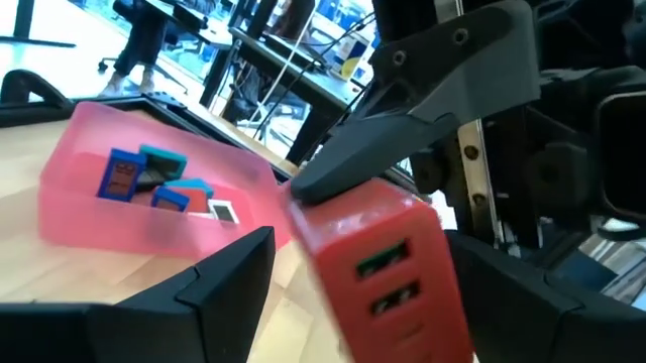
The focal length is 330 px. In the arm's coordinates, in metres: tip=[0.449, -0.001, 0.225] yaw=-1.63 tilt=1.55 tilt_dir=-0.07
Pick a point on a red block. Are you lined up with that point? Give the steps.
Red block: at (389, 264)
Where the gripper would land if it went straight down: (356, 241)
Gap right in the image ~ -0.003 m
Gap up in the image ~ -0.032 m
Image right, in the arm's axes = (cos(yaw), sin(yaw)) = (cos(-1.63), sin(-1.63)) = (-0.059, -0.998)
Image up, in the arm's axes = (-sin(yaw), cos(yaw)) = (0.998, -0.059)
Move = gap right * image right + gap up * image up = -0.003 * (-0.059, -0.998) + (-0.032) * (0.998, -0.059) = (-0.032, 0.005) m
Goal = tip + move = (0.449, -0.001) + (-0.032, 0.005) = (0.417, 0.004) m
Distance to move = sqrt((-0.032)**2 + 0.005**2) = 0.032 m
Lined up (within 0.02 m)? 0.032 >= 0.02, so no
